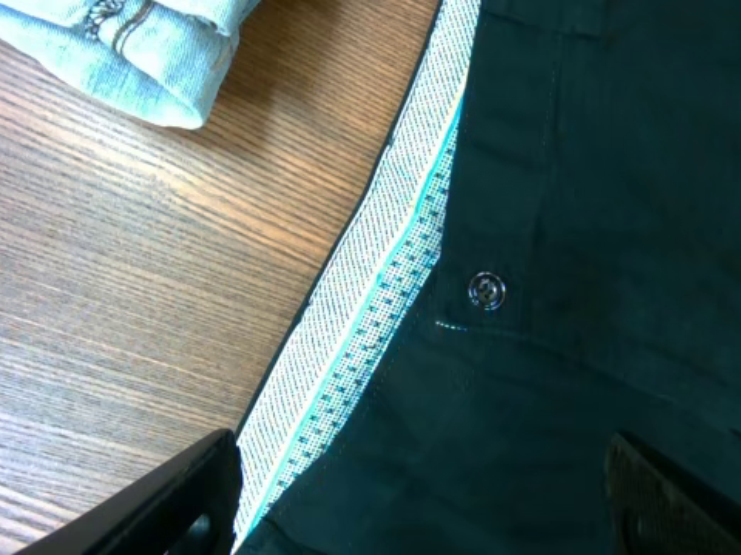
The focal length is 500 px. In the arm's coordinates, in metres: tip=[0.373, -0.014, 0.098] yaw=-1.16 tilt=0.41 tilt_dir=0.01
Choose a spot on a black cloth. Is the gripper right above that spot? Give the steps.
Black cloth: pixel (684, 207)
Spot straight below the gripper: (380, 347)
Gap right in the picture ≈ 0.133 m
Gap up in the picture ≈ 0.057 m
Picture right, in the arm's axes = (cos(yaw), sin(yaw)) = (cos(-1.16), sin(-1.16)) = (0.399, -0.917)
Picture up, in the arm's axes = (-sin(yaw), cos(yaw)) = (0.917, 0.399)
Move = gap right · picture right + gap up · picture up = 0.133 · (0.399, -0.917) + 0.057 · (0.917, 0.399) = (0.105, -0.099) m
Goal = tip + move = (0.373, -0.014) + (0.105, -0.099) = (0.478, -0.113) m
Distance to move = √(0.105² + (-0.099)²) = 0.144 m
Lined up (within 0.02 m)? 0.144 ≥ 0.02, so no
